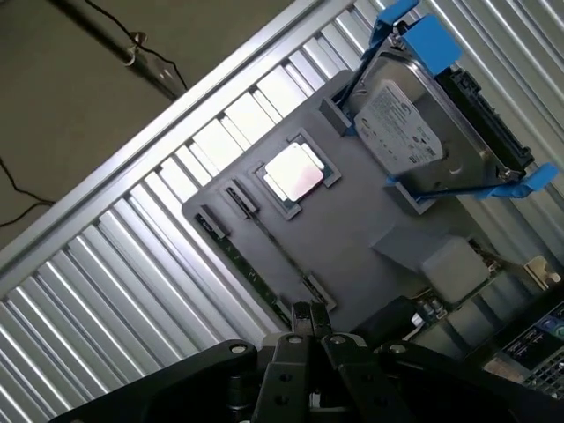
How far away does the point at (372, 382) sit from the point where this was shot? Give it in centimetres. 8.4cm
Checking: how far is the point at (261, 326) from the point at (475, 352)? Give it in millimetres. 201mm
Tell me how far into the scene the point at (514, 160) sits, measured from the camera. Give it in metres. 0.173m
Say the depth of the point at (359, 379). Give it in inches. 3.3in
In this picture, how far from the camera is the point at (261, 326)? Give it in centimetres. 33.5cm
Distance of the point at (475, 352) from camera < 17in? yes
